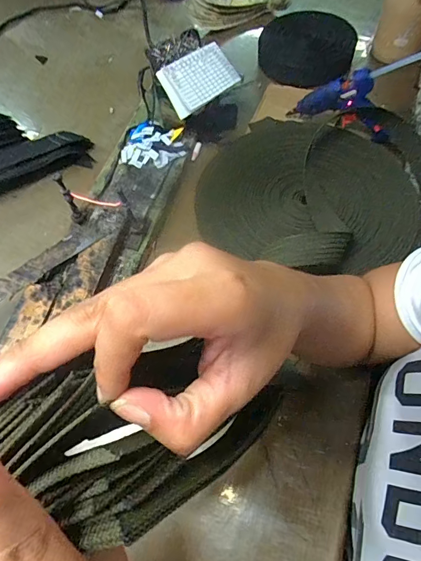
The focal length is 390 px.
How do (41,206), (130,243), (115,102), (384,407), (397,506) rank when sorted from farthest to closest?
(115,102)
(41,206)
(130,243)
(384,407)
(397,506)

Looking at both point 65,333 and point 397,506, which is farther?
point 397,506

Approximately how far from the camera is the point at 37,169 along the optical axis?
1.840 feet

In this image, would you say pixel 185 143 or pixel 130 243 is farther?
pixel 185 143

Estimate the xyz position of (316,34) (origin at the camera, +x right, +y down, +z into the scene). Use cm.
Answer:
(16.6, -38.5, 61.5)

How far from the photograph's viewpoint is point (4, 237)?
526 millimetres

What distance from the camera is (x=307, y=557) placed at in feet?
1.131

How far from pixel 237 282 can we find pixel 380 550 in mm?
231

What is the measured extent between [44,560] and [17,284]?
37.2 cm

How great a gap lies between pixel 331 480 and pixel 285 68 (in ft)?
2.055

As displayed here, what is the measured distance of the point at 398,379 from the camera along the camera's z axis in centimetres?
30.1

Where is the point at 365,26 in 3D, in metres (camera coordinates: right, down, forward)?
(0.280, -0.458, 0.709)

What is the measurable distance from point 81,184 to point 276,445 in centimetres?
43.1

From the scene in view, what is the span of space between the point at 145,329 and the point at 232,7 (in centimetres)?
77.6

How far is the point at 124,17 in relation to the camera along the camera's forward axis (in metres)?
0.741

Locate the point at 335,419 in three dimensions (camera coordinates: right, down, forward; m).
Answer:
(0.122, 0.137, 0.385)

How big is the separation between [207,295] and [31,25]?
0.889m

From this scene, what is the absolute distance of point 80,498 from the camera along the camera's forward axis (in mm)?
134

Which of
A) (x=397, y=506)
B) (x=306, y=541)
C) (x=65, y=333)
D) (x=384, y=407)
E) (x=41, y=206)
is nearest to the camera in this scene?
(x=65, y=333)

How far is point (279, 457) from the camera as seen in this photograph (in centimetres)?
38.2

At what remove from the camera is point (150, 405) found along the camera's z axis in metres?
0.144

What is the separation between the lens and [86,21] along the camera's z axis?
0.772m

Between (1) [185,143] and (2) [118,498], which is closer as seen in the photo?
(2) [118,498]
